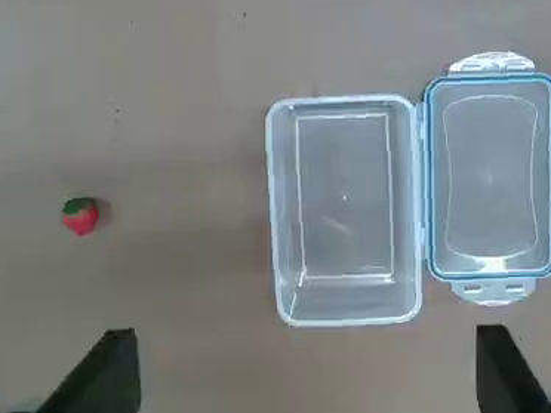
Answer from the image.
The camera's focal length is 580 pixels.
Query: Determine if the end effector, advanced 700 millimeters along its pointing direction, would still be short of the white plastic box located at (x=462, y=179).
Result: No.
Query: what sideways move puts the gripper in line with the white plastic box? Report lengths in mm. No need to be exact.
Result: 123 right
